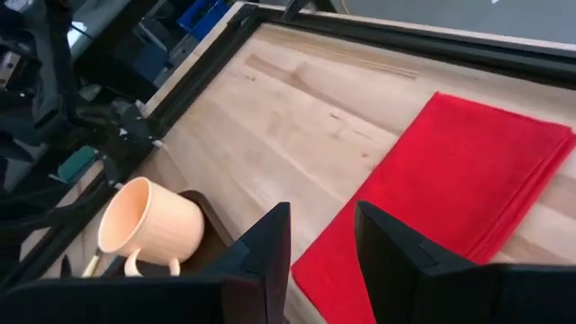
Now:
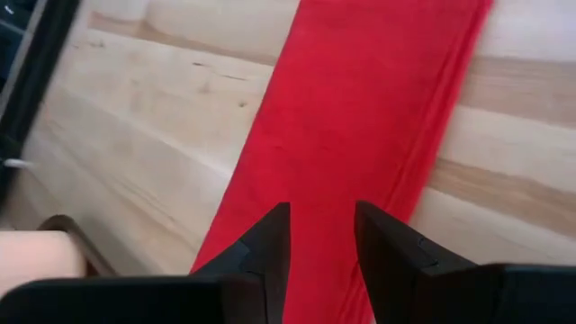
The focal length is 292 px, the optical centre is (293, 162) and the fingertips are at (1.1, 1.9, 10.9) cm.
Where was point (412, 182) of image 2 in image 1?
[490, 246]
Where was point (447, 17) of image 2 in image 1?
[541, 142]
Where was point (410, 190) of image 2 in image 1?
[487, 251]
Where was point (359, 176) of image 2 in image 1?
[450, 230]
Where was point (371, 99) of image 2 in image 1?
[470, 180]
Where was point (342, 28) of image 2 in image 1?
[459, 127]
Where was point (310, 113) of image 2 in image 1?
[421, 177]
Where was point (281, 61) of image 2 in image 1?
[405, 135]
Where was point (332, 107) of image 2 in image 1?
[439, 177]
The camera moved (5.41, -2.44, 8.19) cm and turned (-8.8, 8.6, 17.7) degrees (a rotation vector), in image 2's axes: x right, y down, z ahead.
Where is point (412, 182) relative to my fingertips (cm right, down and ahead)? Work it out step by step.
Same point in image 1: (490, 246)
Lens distortion: small
Corrected for the turn = (490, 246) rotated by (8.8, -8.6, -17.7) degrees = (437, 144)
Parallax in y = 144 − 182 = -38 px
Pixels from centre = 144 − 162 = -18 px
Depth = (focal length × move down − pixels from centre × move ahead) / parallax = (292 × (-2.44) − (-18) × 8.19) / (-38) = (-712.48 − (-147.42)) / (-38) = -565.06 / (-38) = 14.9 cm
Right of the camera = (x − centre x) × depth / focal length = (412 − 293) × 14.9 / 292 = 6.1 cm
Down from the camera = (y − centre y) × depth / focal length = (182 − 162) × 14.9 / 292 = 1.0 cm
From the fingertips = (right, down, depth) − fingertips = (6.1, 1.0, 14.9) − (1.1, 1.9, 10.9) = (5.0, -0.9, 4.0) cm
Would the fingertips close on that exact spot? no
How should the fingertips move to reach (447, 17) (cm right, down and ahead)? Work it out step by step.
Same point in image 1: (541, 142)
Lens distortion: small
Corrected for the turn = (541, 142) rotated by (8.8, -8.6, -17.7) degrees = (459, 37)
Parallax in y = 37 − 17 = 20 px
Pixels from centre = 37 − 162 = -125 px
Depth = (focal length × move down − pixels from centre × move ahead) / parallax = (292 × (-2.44) − (-125) × 8.19) / 20 = (-712.48 − (-1023.75)) / 20 = 311.27 / 20 = 15.6 cm
Right of the camera = (x − centre x) × depth / focal length = (447 − 293) × 15.6 / 292 = 8.2 cm
Down from the camera = (y − centre y) × depth / focal length = (17 − 162) × 15.6 / 292 = -7.7 cm
From the fingertips = (right, down, depth) − fingertips = (8.2, -7.7, 15.6) − (1.1, 1.9, 10.9) = (7.1, -9.6, 4.7) cm
Would the fingertips close on that exact spot? no
